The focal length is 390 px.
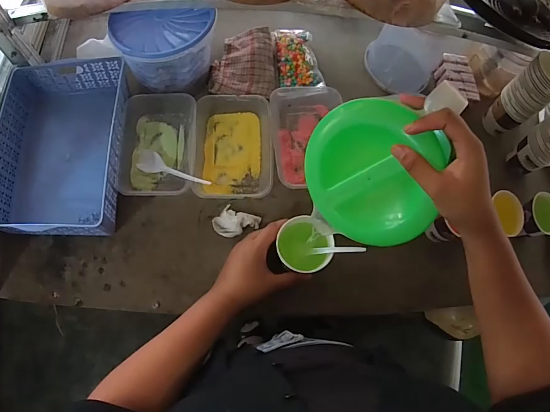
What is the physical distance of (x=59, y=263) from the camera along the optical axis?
1.773 ft

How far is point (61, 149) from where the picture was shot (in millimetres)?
600

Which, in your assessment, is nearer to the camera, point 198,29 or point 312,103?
point 198,29

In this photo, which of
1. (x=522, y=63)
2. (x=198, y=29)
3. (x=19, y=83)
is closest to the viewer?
(x=198, y=29)

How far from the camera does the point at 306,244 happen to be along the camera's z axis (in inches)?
20.14

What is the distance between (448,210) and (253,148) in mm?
363

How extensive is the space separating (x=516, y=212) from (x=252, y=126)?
47.2 centimetres

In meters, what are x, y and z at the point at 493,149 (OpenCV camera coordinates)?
(0.472, -0.122, 0.735)

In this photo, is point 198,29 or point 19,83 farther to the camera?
point 19,83

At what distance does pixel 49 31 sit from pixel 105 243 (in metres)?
0.46

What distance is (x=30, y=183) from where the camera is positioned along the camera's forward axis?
0.56 meters

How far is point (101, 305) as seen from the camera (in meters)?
0.53

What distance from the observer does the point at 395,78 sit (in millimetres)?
680

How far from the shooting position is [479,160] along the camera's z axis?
328mm

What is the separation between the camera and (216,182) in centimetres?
60.8

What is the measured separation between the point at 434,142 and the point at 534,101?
1.289ft

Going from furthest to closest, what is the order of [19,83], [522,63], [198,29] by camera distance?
[522,63]
[19,83]
[198,29]

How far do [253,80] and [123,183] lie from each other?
28.0 centimetres

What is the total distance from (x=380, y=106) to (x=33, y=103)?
586 mm

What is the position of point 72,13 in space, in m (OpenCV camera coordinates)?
(-0.279, -0.276, 0.445)

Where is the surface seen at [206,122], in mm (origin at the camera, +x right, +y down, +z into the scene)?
(-113, -140, 633)

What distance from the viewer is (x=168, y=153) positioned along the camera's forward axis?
0.61 metres
